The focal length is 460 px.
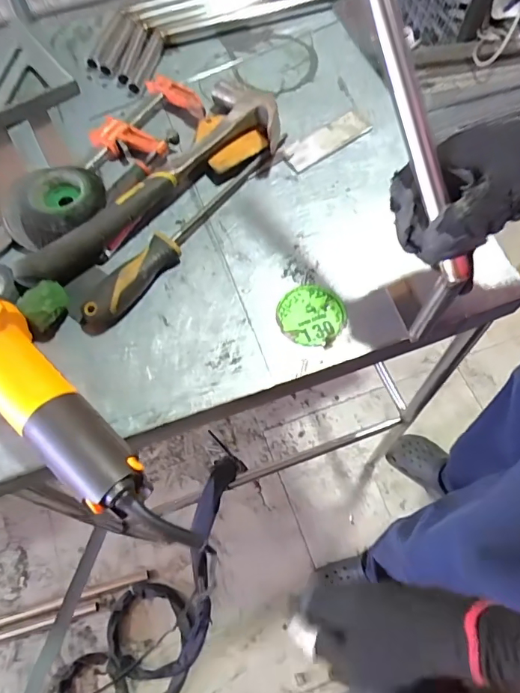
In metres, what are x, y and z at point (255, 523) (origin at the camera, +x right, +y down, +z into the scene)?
(-0.012, 0.468, 1.183)

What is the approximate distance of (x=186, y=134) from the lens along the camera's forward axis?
542 mm

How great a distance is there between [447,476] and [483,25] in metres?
1.92

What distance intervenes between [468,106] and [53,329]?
1.98 m

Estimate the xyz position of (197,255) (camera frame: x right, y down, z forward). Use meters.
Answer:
(-0.065, -0.094, 0.477)

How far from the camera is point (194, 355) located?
1.411 ft

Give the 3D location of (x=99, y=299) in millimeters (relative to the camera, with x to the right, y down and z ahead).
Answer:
(-149, -43, 422)

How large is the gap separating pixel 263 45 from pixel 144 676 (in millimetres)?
1258

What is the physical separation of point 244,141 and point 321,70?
6.61 inches

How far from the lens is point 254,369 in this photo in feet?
1.36

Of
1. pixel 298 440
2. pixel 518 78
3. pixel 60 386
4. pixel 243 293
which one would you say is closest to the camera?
pixel 60 386

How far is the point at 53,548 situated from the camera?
1187 millimetres

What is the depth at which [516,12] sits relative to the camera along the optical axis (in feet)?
6.33

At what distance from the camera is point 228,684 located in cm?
103.5

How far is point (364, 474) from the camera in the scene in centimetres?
124.4

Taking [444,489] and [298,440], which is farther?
[298,440]

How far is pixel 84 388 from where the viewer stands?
0.41 metres

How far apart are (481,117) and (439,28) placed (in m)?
0.53

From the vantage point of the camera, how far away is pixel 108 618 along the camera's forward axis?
3.559 feet

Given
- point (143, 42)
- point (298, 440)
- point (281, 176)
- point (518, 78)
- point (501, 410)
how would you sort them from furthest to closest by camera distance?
point (518, 78) > point (298, 440) > point (501, 410) > point (143, 42) > point (281, 176)

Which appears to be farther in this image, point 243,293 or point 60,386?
point 243,293

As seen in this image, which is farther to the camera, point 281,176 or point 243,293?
point 281,176

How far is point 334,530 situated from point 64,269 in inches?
39.03
